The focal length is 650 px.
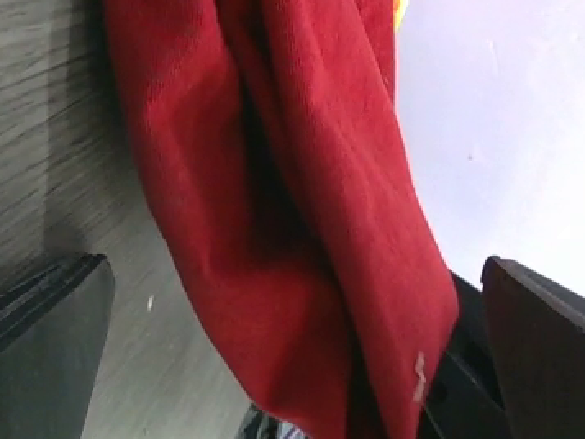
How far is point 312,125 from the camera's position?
13.8 cm

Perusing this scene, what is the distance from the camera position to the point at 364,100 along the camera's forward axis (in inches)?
6.61

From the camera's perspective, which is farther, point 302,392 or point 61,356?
point 302,392

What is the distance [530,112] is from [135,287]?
23.81 inches

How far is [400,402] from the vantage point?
0.530ft

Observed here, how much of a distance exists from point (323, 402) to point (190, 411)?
14.1cm

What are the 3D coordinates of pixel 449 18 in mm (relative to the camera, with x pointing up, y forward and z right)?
(214, 670, 167)

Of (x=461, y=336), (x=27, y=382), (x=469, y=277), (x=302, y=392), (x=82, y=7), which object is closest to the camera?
(x=27, y=382)

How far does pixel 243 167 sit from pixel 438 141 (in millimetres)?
615

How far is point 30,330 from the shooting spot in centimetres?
10.6

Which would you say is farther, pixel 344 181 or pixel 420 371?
pixel 420 371

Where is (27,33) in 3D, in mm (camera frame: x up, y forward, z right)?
(33, 113, -47)

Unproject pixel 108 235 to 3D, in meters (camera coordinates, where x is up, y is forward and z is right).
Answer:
(-0.004, 0.165, -0.047)

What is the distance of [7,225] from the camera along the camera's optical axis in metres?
0.121

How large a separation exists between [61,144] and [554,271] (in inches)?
28.95

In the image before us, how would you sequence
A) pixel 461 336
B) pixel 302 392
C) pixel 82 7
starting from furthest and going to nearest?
pixel 461 336 → pixel 302 392 → pixel 82 7

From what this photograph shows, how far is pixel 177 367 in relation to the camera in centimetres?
25.2

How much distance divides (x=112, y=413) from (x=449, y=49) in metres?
0.587

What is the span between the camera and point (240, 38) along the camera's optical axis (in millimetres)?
139

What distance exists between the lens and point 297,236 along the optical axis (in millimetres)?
158

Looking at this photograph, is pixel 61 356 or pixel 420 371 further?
pixel 420 371

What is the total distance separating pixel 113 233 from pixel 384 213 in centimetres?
6.9

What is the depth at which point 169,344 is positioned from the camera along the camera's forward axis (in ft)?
0.775
